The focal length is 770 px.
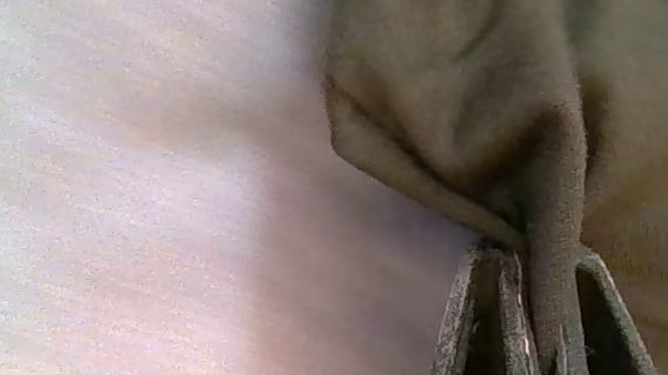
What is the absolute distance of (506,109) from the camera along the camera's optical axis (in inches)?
4.94

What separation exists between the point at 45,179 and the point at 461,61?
71 mm

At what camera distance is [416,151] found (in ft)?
0.439

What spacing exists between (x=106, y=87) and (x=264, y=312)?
46 millimetres

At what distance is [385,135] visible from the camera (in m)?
0.136

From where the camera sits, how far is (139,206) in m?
0.135

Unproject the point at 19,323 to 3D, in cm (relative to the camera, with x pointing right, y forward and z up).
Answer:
(-5.0, 13.1, -2.2)

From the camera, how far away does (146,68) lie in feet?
0.444

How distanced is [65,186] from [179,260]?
21mm

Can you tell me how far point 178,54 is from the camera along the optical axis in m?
0.137

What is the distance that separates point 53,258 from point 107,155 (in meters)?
0.019

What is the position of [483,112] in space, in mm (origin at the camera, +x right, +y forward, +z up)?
(25, 127, 12)

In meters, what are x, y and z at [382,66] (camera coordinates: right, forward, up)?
(0.009, 0.132, 0.020)

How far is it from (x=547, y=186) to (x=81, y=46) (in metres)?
0.078

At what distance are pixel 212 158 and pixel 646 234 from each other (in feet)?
0.259

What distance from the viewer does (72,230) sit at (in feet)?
0.436

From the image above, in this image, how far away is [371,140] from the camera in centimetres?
13.6

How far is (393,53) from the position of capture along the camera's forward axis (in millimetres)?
132
